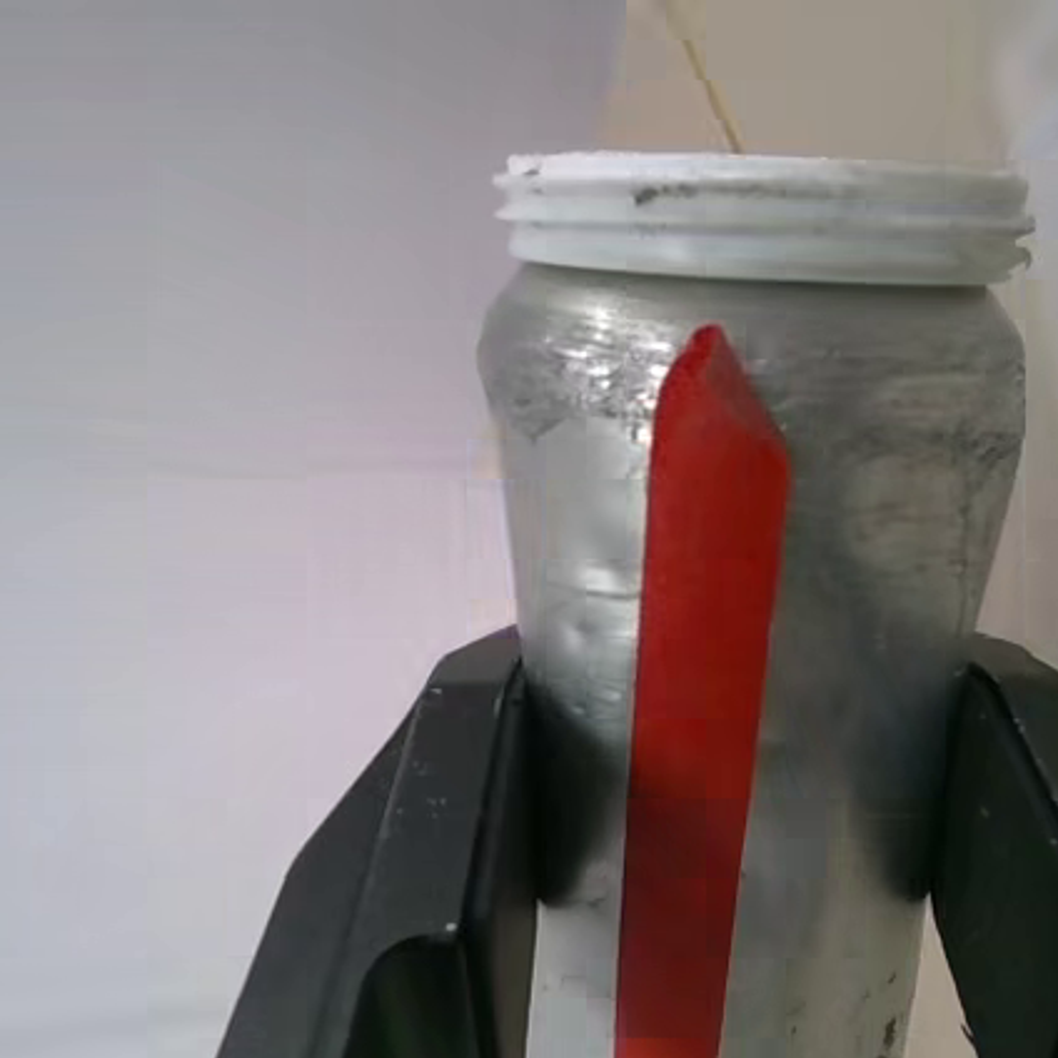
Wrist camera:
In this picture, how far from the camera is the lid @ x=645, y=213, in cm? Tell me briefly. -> Relative to the camera, the lid @ x=645, y=213 sits at a depth of 6.5 cm.
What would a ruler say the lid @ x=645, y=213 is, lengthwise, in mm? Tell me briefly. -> The length of the lid @ x=645, y=213 is about 38 mm.
